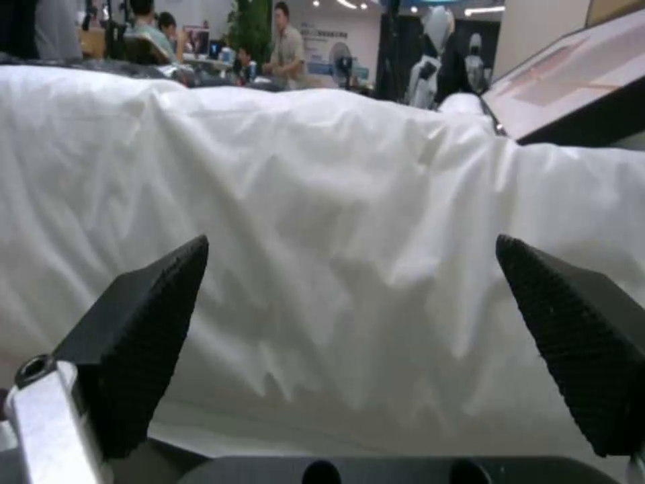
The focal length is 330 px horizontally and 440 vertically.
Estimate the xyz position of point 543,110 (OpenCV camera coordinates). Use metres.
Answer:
(0.294, -0.131, 0.436)

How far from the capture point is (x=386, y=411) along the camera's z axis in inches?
9.03

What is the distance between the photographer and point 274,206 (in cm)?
27.9

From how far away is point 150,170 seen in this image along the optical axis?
296 mm

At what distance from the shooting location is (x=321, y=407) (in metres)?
0.257

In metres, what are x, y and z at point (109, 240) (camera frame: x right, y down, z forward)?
(-0.199, -0.001, 0.301)

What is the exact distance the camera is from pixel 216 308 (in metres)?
0.290

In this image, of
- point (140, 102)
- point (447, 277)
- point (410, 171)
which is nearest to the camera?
point (447, 277)

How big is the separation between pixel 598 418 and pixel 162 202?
30.6 centimetres

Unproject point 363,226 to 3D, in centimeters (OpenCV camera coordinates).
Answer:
(3.1, -0.9, 25.5)

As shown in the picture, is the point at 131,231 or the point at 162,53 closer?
the point at 131,231

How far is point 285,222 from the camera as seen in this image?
27.5 centimetres

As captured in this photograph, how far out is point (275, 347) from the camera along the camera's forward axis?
27.6cm

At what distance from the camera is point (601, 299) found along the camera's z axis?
0.274 ft

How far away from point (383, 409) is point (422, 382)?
3.3cm

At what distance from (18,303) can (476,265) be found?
434mm

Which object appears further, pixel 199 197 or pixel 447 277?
pixel 199 197

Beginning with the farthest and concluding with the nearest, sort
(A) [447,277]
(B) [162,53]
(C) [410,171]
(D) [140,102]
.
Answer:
(B) [162,53]
(D) [140,102]
(C) [410,171]
(A) [447,277]

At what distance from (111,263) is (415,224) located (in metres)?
0.271

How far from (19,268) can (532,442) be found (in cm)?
46.2

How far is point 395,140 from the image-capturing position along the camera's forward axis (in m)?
0.270

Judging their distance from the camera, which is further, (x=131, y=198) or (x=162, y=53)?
(x=162, y=53)
